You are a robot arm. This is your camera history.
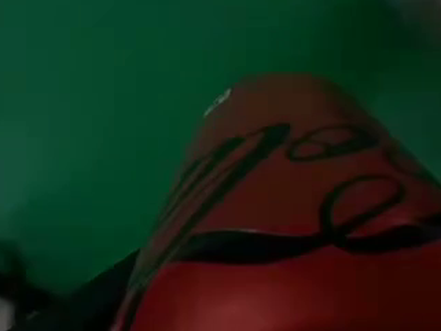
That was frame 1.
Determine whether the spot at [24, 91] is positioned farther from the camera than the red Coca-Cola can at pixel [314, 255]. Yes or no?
Yes
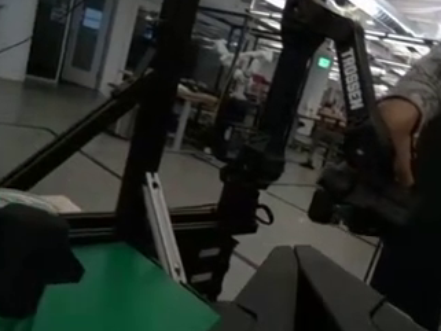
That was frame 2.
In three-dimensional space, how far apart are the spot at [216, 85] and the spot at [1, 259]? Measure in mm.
Roughly 4562 mm.
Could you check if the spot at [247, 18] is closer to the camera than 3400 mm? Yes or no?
No
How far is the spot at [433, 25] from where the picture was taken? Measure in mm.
Maybe 4445 mm.
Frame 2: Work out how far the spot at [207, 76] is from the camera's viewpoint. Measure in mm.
4747 mm.
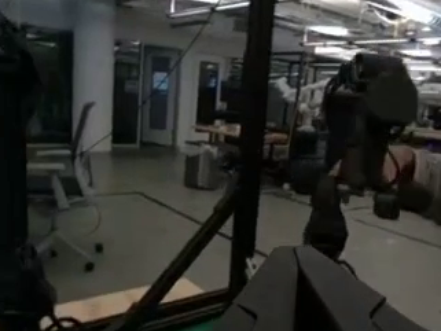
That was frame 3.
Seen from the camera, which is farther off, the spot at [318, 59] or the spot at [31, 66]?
The spot at [318, 59] is more distant.
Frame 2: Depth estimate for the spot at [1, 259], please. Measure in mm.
The camera is 248 mm from the spot at [1, 259].
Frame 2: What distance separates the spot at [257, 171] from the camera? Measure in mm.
782 mm, roughly.
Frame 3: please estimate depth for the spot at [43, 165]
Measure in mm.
3129 mm.
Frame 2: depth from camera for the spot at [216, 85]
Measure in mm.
I'd say 4723 mm.
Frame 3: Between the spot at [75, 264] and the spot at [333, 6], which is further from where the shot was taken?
The spot at [333, 6] is the farther one.
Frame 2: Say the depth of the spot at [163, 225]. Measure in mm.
About 598 mm.
